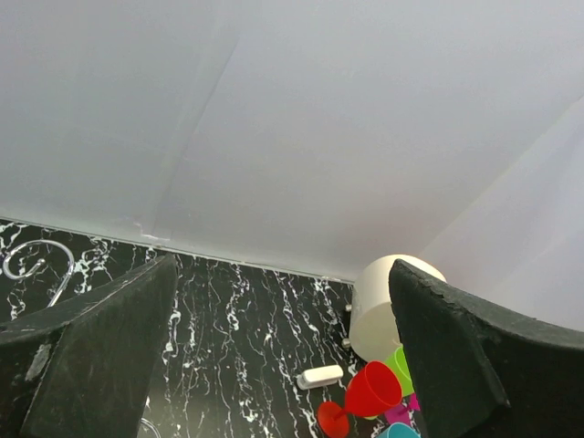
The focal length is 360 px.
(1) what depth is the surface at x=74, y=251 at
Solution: Approx. 28.5 inches.
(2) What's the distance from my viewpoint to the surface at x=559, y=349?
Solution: Approx. 2.4 inches.
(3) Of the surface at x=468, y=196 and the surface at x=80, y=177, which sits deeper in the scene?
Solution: The surface at x=468, y=196.
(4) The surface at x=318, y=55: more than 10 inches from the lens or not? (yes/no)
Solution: Yes.
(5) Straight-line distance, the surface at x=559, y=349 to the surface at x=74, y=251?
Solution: Approx. 32.2 inches.
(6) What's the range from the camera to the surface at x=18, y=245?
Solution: Approx. 26.5 inches.
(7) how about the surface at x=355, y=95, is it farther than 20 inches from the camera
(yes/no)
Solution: Yes.
